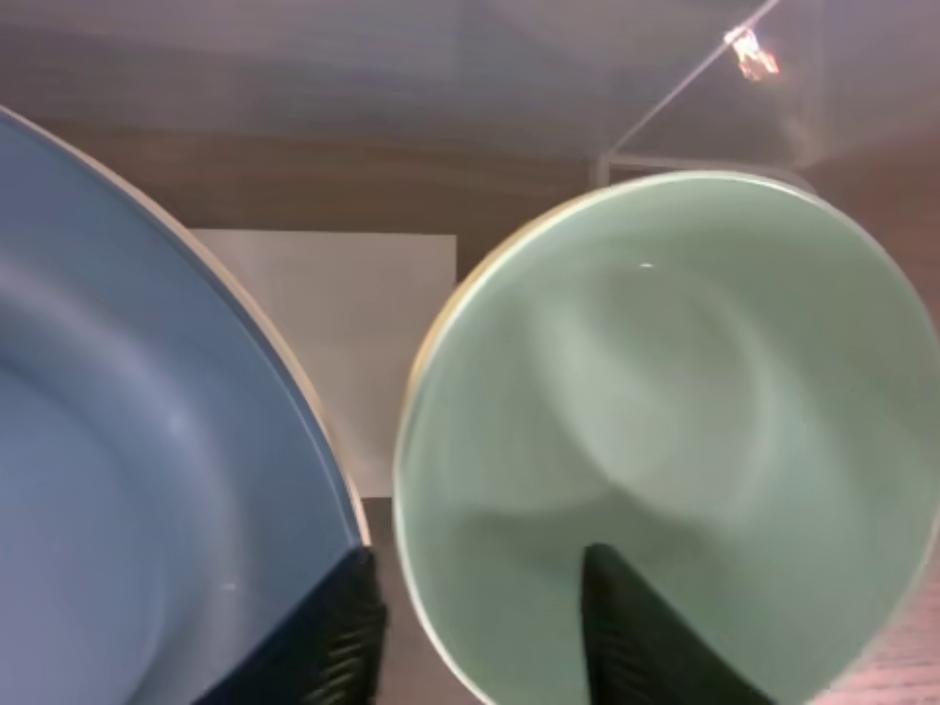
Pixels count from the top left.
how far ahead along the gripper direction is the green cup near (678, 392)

approx. 8.1cm

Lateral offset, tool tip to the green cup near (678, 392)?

right by 5.3cm

